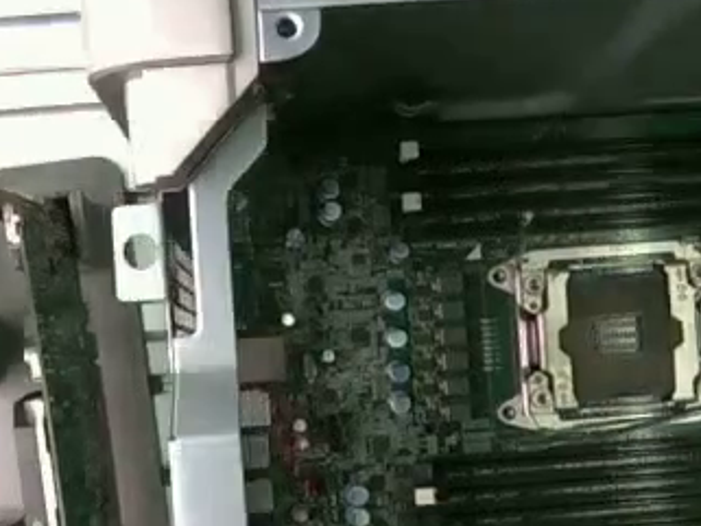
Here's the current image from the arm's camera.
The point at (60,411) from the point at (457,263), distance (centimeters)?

17.1

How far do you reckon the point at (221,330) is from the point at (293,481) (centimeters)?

14.9

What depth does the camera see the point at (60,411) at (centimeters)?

28.9

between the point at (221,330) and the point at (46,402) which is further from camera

point at (46,402)

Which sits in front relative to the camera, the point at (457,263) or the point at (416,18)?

point at (416,18)

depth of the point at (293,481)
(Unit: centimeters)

34.9

